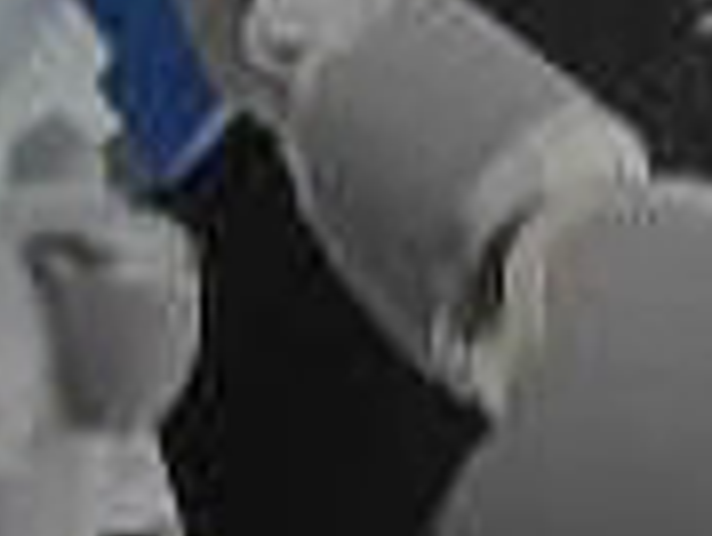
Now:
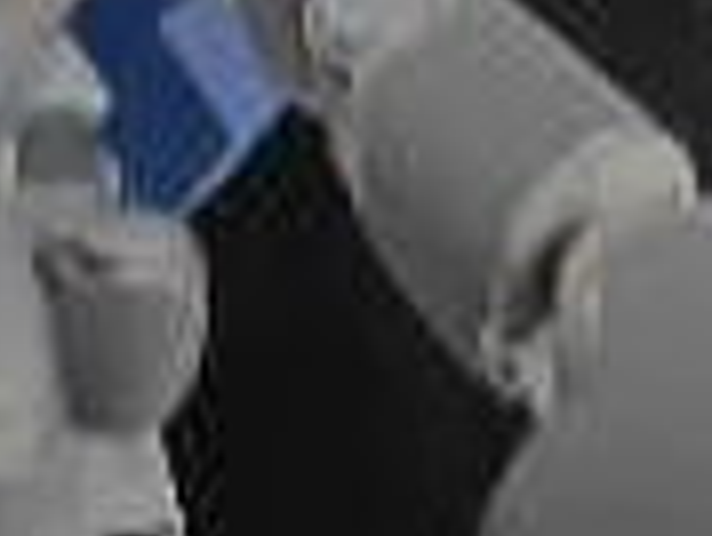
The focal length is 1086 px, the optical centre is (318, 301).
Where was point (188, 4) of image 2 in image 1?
out of view
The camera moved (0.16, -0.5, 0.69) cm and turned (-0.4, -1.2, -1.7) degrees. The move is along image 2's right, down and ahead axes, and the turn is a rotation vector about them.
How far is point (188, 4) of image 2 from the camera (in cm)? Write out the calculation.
Match in image 1: out of view, so can't triangulate
Estimated depth ≈ 12.0 cm
